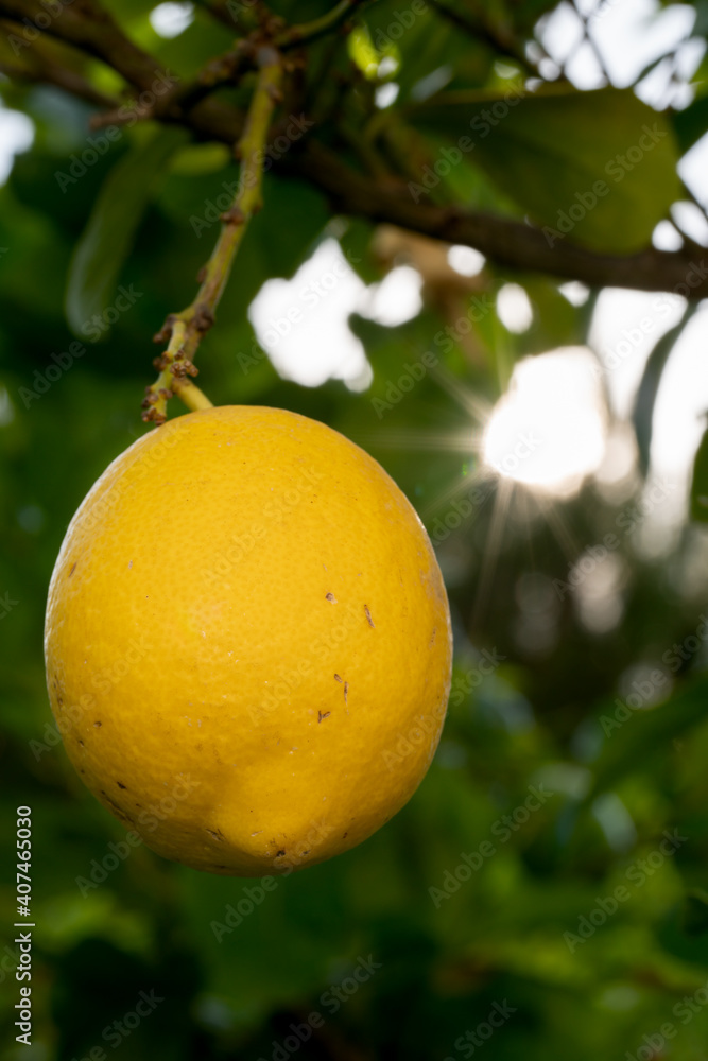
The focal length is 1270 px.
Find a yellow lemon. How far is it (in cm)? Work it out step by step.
Position in the image: (248, 642)
Edges: (226, 406), (268, 871)
Size in the image = √((268 − 226)² + (871 − 406)²) = 467 px
True size ≈ 7.7 cm
Distance from the camera = focal length × true size ÷ size in the image = 1270 × 7.7 ÷ 467 = 20.9 cm
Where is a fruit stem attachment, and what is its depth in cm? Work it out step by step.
Position in the image: (222, 255)
Edges: (158, 423), (279, 54)
Size in the image = √((279 − 158)² + (423 − 54)²) = 388 px
True size ≈ 6.8 cm
Distance from the camera = focal length × true size ÷ size in the image = 1270 × 6.8 ÷ 388 = 22.3 cm
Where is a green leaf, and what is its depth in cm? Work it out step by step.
Position in the image: (566, 158)
Edges: (409, 109), (678, 196)
Size in the image = √((678 − 409)² + (196 − 109)²) = 283 px
True size ≈ 6.9 cm
Distance from the camera = focal length × true size ÷ size in the image = 1270 × 6.9 ÷ 283 = 31.0 cm
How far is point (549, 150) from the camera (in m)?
0.309
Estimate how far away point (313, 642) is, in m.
0.202
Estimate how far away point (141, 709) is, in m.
0.203
